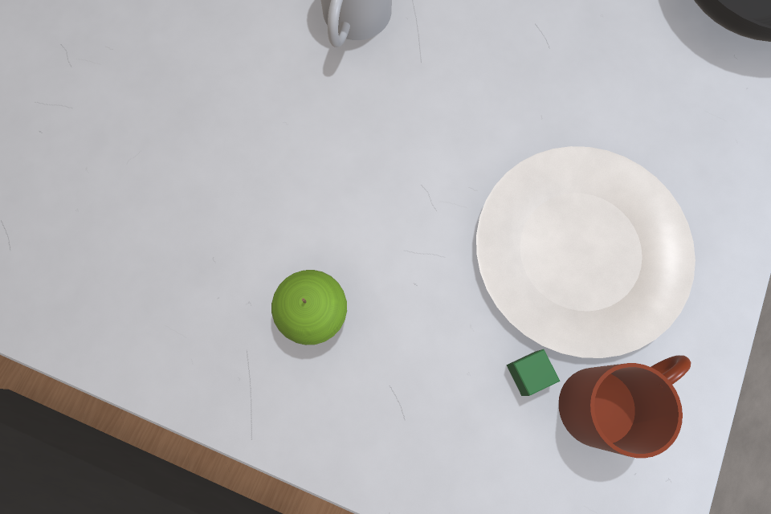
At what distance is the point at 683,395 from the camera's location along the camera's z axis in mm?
495

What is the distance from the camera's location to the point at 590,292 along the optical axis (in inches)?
20.18

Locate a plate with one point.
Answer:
(585, 252)

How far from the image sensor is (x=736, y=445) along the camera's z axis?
0.89 m

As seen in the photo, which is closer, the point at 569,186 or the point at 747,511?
the point at 569,186

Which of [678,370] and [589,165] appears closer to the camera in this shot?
[678,370]

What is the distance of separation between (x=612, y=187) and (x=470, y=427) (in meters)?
0.26

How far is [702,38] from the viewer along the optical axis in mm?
580

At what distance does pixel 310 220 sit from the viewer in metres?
0.53

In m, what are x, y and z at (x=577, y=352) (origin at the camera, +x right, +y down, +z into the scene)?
(0.168, 0.083, 0.488)

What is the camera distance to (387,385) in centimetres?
49.6

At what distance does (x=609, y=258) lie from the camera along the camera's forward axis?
52.0cm

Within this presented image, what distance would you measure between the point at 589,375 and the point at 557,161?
20.2 cm

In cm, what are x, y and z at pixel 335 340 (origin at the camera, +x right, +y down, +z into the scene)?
(-4.5, 7.6, 50.5)

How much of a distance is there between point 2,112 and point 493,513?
598 millimetres

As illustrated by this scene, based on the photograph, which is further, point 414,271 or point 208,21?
point 208,21

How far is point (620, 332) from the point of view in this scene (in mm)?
496

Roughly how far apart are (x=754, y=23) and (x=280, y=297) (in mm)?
496
